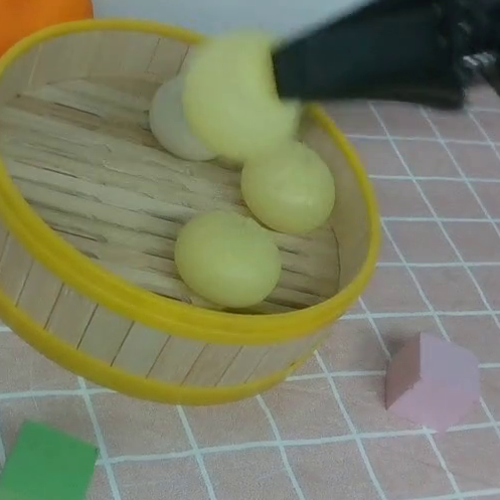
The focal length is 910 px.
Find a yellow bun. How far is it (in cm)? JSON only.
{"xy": [241, 119], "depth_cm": 38.6}
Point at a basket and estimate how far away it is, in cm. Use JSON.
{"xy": [75, 202], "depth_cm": 46.4}
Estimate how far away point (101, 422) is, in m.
0.43
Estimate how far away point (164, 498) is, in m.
0.42
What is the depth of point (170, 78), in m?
0.52
